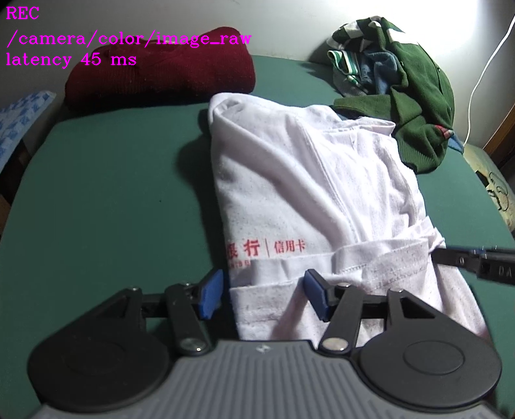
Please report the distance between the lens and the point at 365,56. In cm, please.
37.4
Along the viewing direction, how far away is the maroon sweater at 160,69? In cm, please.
26.2
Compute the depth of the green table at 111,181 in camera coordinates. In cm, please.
20.7
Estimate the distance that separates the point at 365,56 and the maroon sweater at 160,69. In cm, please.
37.1
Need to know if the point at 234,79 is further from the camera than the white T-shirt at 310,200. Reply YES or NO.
YES.
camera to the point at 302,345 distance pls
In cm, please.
6.1
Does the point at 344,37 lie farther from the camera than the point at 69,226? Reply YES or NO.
YES.
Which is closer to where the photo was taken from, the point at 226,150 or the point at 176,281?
point at 176,281
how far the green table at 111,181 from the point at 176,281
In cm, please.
12.3
